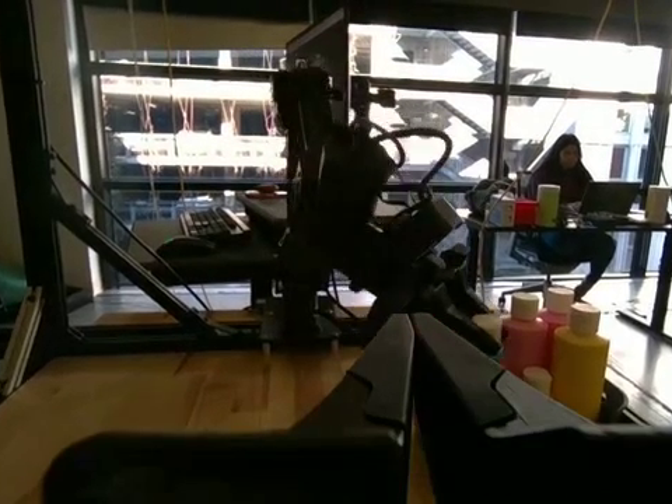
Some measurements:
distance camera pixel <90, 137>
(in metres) 3.485 m
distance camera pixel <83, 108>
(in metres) 3.406 m
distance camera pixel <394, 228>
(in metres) 0.411 m
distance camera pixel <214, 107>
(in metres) 3.460 m
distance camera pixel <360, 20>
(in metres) 3.348 m
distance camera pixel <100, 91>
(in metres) 3.422 m
